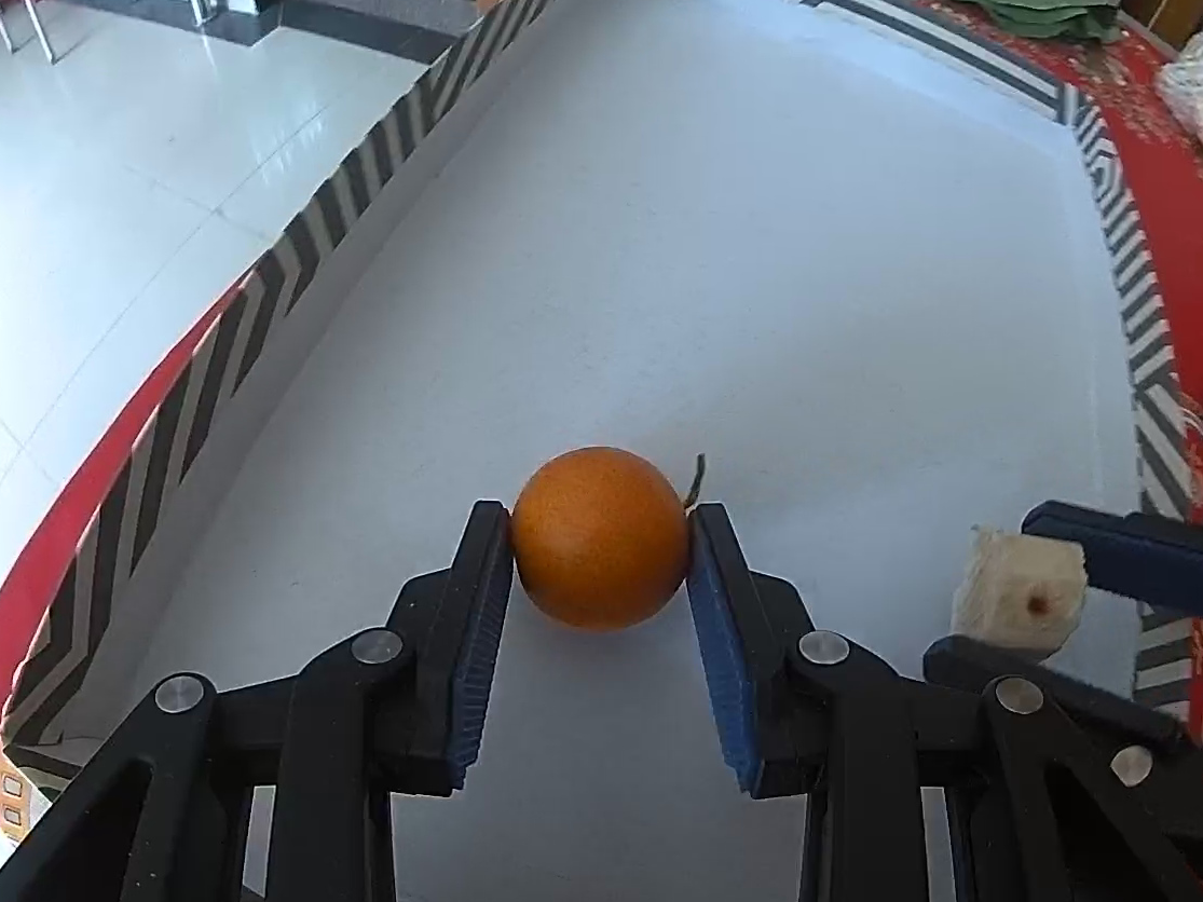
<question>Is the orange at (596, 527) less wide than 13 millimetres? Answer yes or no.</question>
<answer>No.</answer>
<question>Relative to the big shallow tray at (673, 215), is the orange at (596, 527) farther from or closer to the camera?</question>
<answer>Closer.</answer>
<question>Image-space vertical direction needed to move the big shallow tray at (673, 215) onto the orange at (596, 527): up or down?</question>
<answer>Down.</answer>
